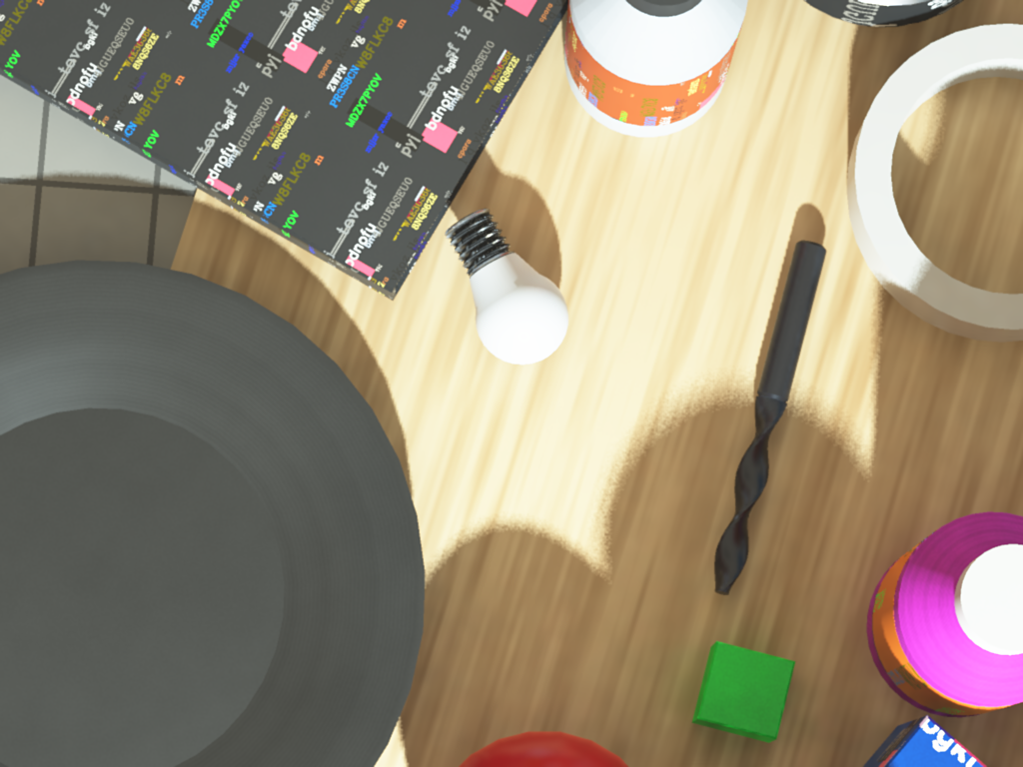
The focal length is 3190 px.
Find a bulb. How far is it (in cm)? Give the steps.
Location: (508, 294)
Edge pixels: (485, 209), (536, 361)
Apparent span = √((536 − 485)² + (361 − 209)²) = 160 px
Actual span ≈ 5.2 cm
Distance from the camera = focal length × actual span / apparent span = 3190 × 5.2 / 160 = 103.7 cm
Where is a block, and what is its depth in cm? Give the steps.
Location: (743, 692)
Edge pixels: (733, 733), (754, 651)
Apparent span = √((754 − 733)² + (733 − 651)²) = 85 px
Actual span ≈ 2.6 cm
Distance from the camera = focal length × actual span / apparent span = 3190 × 2.6 / 85 = 97.6 cm
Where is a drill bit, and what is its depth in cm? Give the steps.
Location: (769, 405)
Edge pixels: (721, 593), (812, 242)
Apparent span = √((812 − 721)² + (593 − 242)²) = 363 px
Actual span ≈ 11.6 cm
Distance from the camera = focal length × actual span / apparent span = 3190 × 11.6 / 363 = 101.9 cm
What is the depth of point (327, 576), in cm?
100.0
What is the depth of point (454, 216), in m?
1.027
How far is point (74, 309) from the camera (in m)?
1.005
